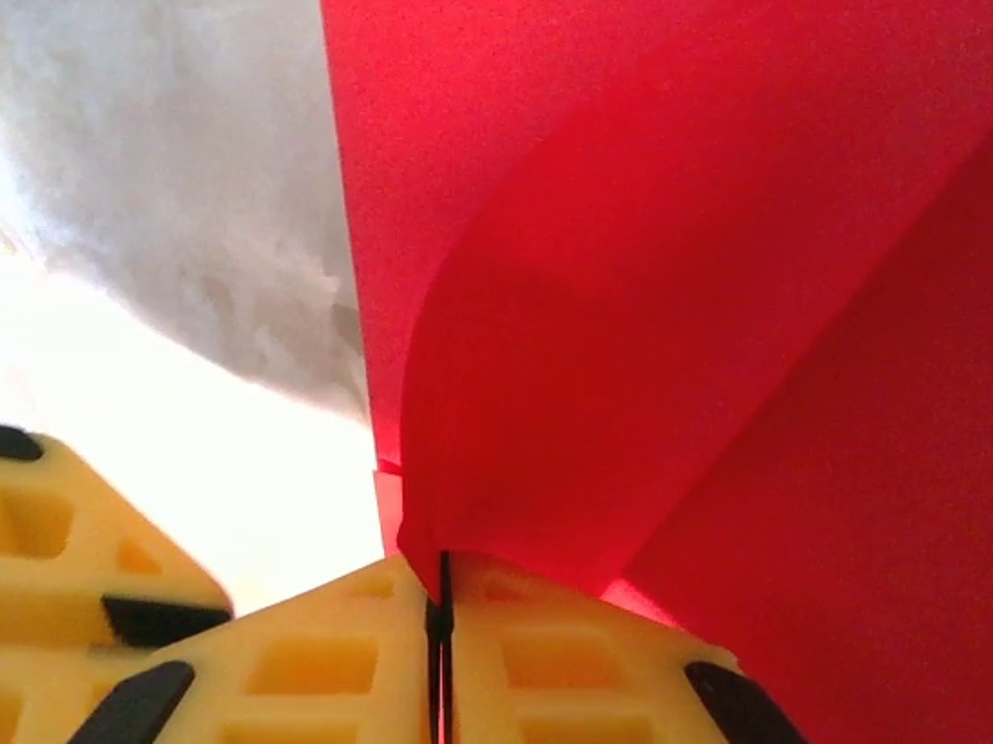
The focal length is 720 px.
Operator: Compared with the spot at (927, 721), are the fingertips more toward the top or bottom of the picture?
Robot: top
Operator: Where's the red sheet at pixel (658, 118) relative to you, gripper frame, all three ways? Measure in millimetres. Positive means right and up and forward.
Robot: (21, 60, 2)
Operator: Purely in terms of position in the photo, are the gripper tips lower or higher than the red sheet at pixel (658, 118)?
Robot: lower
